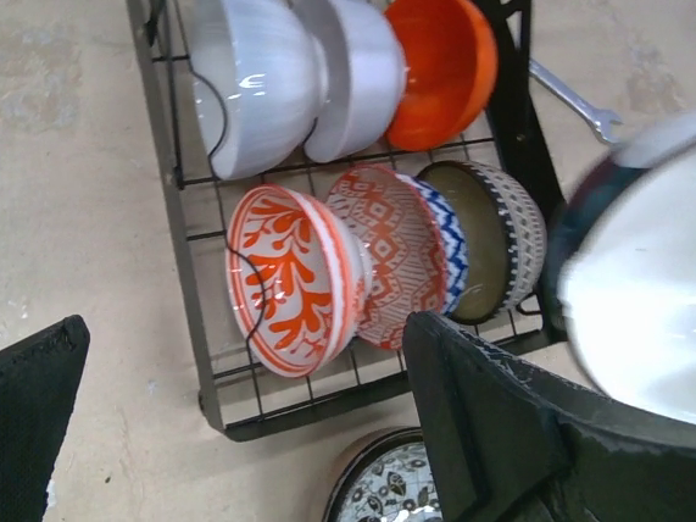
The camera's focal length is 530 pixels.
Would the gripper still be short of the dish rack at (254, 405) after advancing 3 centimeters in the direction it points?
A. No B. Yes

B

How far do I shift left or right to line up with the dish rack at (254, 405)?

1.1 centimeters to the left.

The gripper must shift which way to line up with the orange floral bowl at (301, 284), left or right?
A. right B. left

A

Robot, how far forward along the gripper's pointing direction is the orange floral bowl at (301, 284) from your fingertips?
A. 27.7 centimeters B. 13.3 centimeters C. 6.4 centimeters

B

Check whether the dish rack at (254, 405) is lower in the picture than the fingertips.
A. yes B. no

A

